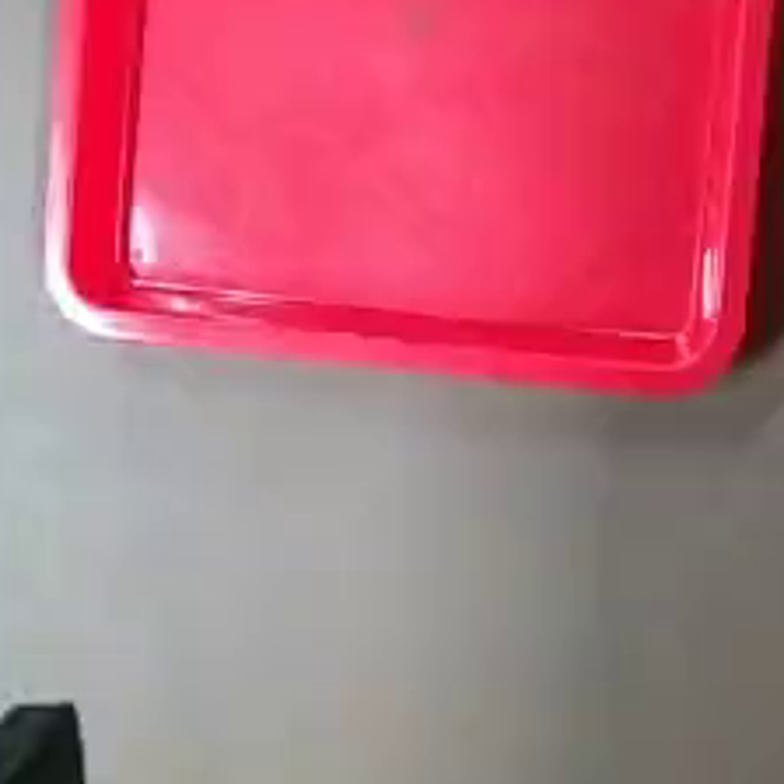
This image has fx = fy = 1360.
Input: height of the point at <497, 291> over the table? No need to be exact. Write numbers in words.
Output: Zero centimetres
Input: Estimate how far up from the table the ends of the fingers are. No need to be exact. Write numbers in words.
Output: Forty-eight centimetres
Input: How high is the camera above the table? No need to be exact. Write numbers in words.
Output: Sixty-three centimetres
